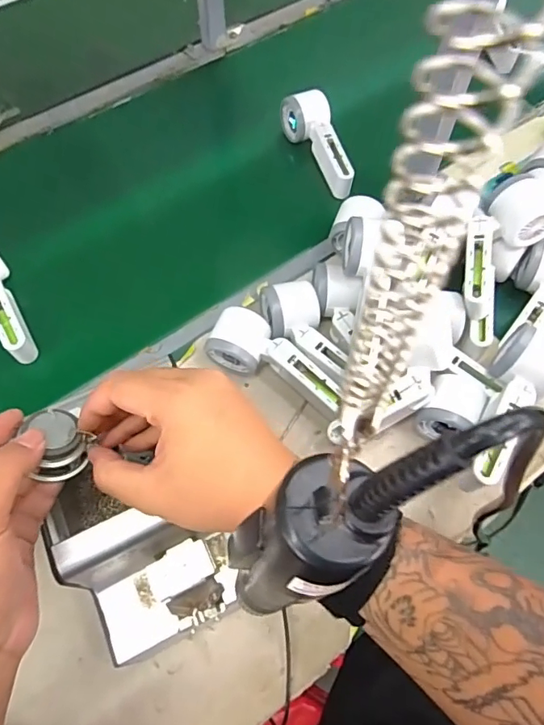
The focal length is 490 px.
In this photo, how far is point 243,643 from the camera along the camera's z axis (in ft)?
1.377

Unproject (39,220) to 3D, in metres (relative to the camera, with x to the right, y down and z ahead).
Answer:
(-0.309, -0.189, 0.656)

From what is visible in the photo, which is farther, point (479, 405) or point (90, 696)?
point (479, 405)

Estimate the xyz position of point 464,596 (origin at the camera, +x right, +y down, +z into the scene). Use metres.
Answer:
(0.101, 0.123, 0.259)

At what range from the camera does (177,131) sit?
0.799m

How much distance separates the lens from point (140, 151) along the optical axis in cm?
75.3

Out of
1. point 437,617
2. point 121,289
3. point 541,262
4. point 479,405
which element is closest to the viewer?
point 437,617

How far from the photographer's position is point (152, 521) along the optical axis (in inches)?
13.08

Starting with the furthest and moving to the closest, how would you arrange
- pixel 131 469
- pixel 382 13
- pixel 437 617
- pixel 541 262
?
pixel 382 13, pixel 541 262, pixel 131 469, pixel 437 617

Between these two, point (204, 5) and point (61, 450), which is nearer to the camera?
point (61, 450)

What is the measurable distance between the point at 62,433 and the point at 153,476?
2.83 inches

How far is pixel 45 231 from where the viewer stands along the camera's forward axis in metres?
0.648

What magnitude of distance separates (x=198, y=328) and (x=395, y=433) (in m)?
0.247

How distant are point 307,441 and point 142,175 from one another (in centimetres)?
48.6

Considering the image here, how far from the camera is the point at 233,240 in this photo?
2.668 ft

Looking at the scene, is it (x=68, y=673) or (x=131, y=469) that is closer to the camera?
(x=131, y=469)

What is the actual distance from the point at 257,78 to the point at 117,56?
0.979 feet

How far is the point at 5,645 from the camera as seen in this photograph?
0.848 feet

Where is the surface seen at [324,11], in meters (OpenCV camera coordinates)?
(0.097, -0.643, 0.906)

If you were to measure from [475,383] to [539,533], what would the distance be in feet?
3.376

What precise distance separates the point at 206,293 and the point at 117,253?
0.515ft

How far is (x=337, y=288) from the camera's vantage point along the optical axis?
0.532 metres

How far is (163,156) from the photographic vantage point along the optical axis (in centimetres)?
76.9
